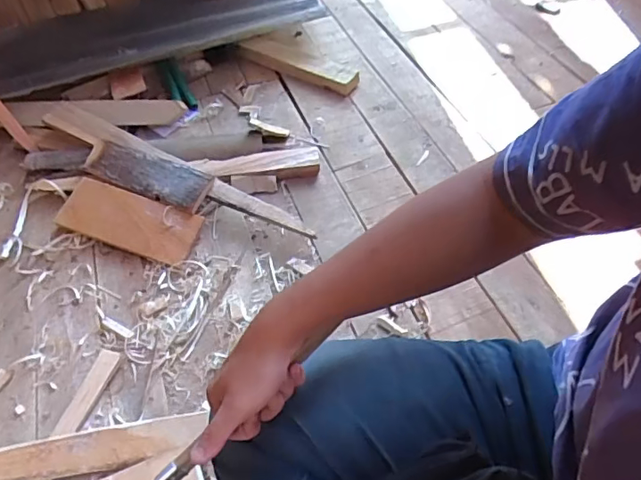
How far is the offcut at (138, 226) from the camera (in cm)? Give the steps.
Opposite edges: (66, 199), (195, 243)
Physical size ≈ 22.5 cm
Apparent size = sqrt((195 - 66)^2 + (243 - 199)^2) = 136 px
Focal length ≈ 520 px
Depth = focal length * physical size / apparent size = 520 * 22.5 / 136 = 86.0 cm
